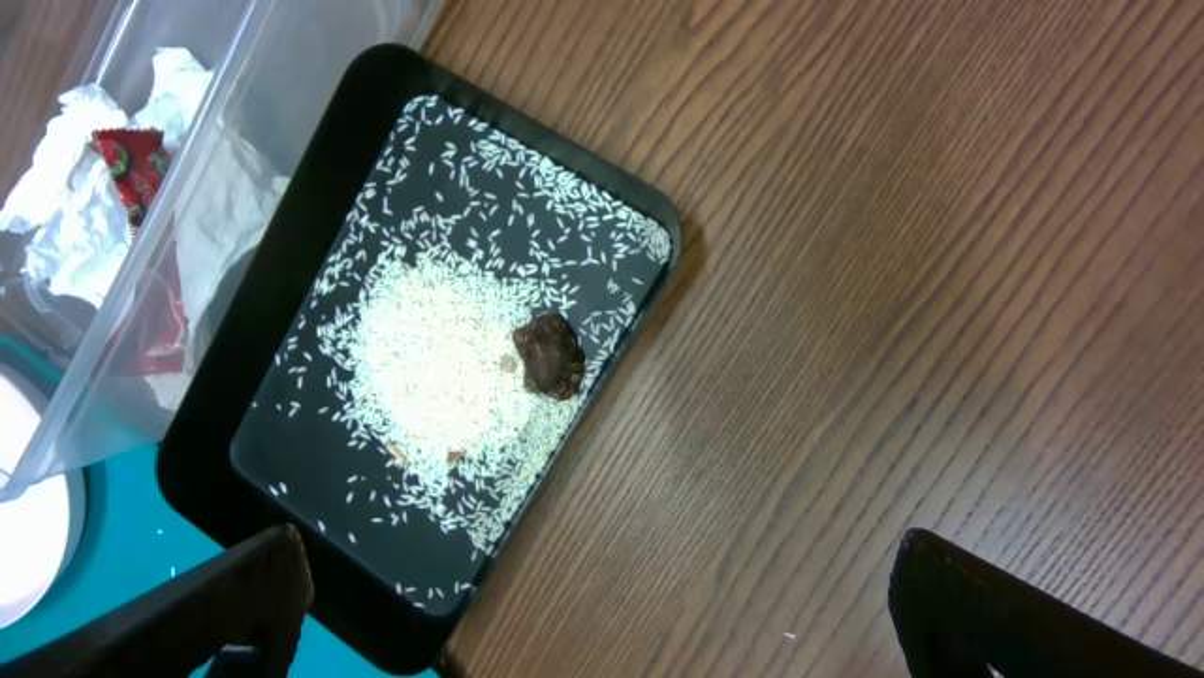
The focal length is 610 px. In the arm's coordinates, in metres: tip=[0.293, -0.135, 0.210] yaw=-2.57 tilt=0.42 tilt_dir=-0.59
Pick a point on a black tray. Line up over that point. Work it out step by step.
Black tray: at (236, 490)
Going straight down, the gripper lands at: (674, 385)
Error right in the picture: about -0.251 m
Error up in the picture: about -0.069 m
Picture right, in the arm's axes = (cos(yaw), sin(yaw)) = (cos(-2.57), sin(-2.57)) = (-0.841, -0.541)
Picture up, in the arm's axes = (-sin(yaw), cos(yaw)) = (0.541, -0.841)
Move = error right * picture right + error up * picture up = -0.251 * (-0.841, -0.541) + (-0.069) * (0.541, -0.841) = (0.174, 0.194) m
New position = tip + move = (0.293, -0.135) + (0.174, 0.194) = (0.467, 0.059) m
Distance to move = sqrt(0.174^2 + 0.194^2) = 0.261 m
Lined up already (within 0.02 m)? 0.261 >= 0.02, so no
